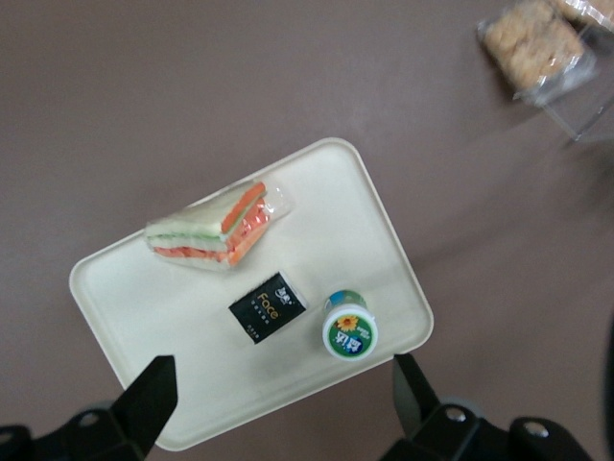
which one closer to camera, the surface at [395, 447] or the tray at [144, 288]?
the surface at [395, 447]
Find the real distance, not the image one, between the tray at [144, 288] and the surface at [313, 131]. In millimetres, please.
277 millimeters
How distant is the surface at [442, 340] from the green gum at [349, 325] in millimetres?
154 millimeters
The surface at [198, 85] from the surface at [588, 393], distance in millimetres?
593 millimeters
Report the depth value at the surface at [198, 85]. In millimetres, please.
425 millimeters
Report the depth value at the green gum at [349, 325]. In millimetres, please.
359 millimeters
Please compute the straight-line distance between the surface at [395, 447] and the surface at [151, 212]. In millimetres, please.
424 millimeters
